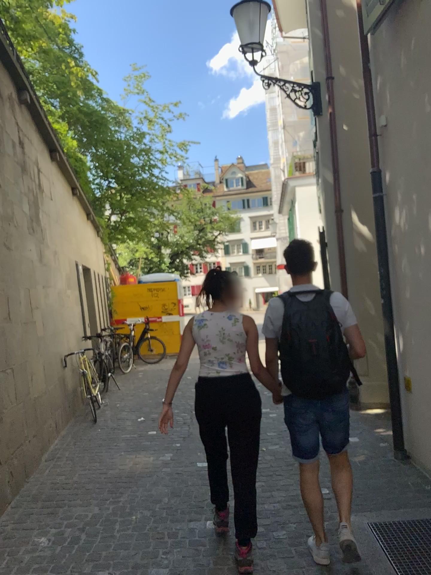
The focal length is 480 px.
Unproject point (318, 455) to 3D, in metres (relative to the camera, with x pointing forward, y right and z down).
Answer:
(2.79, 0.59, 0.98)

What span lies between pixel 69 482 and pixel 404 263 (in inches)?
134

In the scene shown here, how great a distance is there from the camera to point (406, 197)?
388 centimetres

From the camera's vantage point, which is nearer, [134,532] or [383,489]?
[134,532]

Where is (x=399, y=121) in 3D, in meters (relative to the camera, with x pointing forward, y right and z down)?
(3.75, 1.42, -1.28)

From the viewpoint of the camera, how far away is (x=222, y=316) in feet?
9.20

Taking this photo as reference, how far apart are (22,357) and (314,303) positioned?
2987mm

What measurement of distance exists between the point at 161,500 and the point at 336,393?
6.20 ft

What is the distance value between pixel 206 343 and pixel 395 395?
2.36m

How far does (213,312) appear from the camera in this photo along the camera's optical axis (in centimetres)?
284

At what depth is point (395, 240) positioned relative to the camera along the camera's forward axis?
411 centimetres

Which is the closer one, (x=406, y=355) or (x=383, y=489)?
(x=383, y=489)

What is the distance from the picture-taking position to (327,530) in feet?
8.84

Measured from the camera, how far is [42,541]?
10.1 feet

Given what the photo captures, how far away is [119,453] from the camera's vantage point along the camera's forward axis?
4.88 m

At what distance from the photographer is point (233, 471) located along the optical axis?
2725mm

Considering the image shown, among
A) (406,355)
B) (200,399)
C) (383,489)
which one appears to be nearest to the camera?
(200,399)

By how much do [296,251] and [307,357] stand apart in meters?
0.63

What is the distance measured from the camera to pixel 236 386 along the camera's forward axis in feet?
9.04

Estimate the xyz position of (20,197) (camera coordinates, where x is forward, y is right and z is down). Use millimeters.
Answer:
(4953, -2012, -904)

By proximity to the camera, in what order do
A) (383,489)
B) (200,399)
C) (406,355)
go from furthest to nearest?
(406,355) > (383,489) > (200,399)

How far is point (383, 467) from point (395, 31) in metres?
3.49
